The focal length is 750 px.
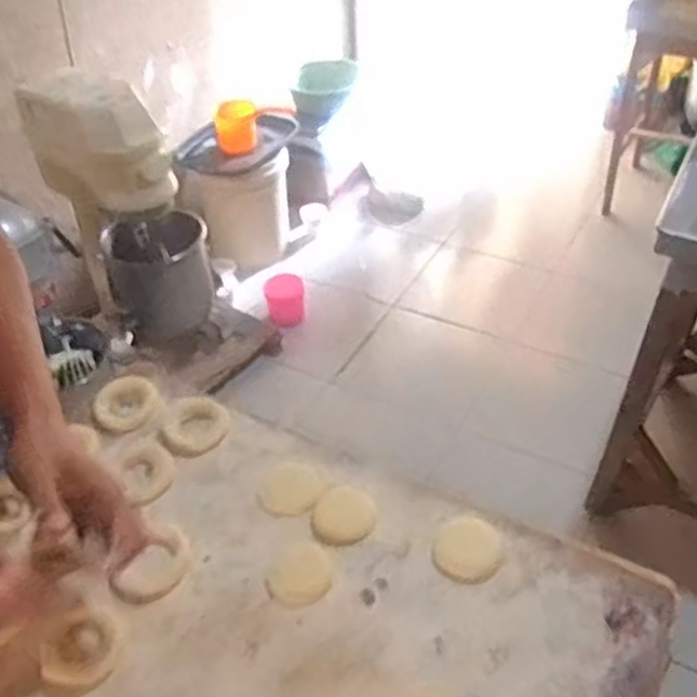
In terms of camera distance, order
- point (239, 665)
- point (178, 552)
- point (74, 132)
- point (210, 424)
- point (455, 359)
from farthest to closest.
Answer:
point (455, 359)
point (74, 132)
point (210, 424)
point (178, 552)
point (239, 665)

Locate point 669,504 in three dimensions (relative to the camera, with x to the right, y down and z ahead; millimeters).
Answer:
(695, 339, 1593)

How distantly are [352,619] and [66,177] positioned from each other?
1589 mm

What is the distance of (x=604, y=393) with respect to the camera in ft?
6.892

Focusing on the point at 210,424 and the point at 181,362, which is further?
the point at 181,362

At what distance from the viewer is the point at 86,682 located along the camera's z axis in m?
0.540

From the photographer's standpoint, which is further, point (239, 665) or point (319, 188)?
point (319, 188)

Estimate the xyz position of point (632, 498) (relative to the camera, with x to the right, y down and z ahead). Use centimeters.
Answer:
(63.6, 33.8, 164.7)

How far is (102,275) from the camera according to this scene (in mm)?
1979

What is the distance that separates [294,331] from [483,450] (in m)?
0.645

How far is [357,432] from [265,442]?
1.411m

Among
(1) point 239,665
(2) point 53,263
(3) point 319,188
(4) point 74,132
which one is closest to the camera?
(1) point 239,665

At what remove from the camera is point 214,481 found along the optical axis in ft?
2.283

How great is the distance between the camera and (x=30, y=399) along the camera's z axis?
23.27 inches

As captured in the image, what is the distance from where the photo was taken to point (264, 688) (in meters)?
0.534

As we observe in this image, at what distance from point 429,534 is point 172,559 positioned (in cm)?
21.9

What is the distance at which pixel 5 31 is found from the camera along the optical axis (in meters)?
1.910

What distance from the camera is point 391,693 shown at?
525 mm

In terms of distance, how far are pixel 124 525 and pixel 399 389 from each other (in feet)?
5.233

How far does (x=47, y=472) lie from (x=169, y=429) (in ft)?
0.681

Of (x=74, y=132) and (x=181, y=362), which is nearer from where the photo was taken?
(x=74, y=132)

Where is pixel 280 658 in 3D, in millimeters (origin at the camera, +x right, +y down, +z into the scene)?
(-52, 236, 551)

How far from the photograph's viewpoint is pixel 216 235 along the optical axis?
8.358ft
